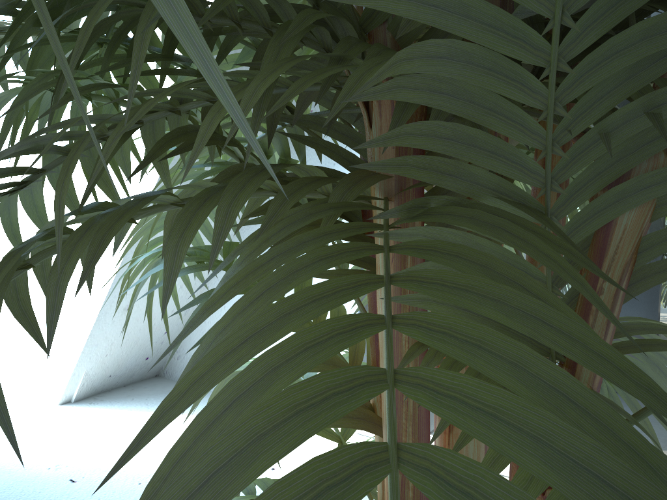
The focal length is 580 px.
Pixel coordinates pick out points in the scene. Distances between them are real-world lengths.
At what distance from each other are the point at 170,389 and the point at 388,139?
2255 millimetres

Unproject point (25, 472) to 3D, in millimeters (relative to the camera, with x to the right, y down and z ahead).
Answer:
(-848, 615, 1591)

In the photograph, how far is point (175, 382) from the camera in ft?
7.79

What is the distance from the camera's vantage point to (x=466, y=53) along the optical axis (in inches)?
8.2

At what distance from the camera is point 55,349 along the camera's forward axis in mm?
2086

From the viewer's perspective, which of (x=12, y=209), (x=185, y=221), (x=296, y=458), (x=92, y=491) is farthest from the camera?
(x=296, y=458)

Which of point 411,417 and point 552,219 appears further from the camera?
point 411,417

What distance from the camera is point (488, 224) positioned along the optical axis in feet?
0.73

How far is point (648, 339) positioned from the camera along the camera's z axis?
37cm

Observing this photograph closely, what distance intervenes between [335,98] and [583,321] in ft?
0.65

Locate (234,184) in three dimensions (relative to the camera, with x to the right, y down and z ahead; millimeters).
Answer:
(-47, -31, 275)

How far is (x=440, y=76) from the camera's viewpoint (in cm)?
22

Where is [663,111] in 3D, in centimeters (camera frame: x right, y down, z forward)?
(13, -5, 22)

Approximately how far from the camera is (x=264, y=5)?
326 millimetres

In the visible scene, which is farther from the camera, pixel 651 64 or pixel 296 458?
pixel 296 458

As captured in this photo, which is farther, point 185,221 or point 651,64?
point 185,221

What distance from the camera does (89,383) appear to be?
214 centimetres

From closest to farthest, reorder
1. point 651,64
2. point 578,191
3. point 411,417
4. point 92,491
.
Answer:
1. point 651,64
2. point 578,191
3. point 411,417
4. point 92,491

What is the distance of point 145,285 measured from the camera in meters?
1.98

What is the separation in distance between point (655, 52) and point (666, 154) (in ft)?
0.17

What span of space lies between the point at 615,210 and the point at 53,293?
0.81 feet

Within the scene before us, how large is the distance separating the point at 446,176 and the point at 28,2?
0.28 metres

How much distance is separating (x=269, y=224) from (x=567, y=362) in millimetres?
160
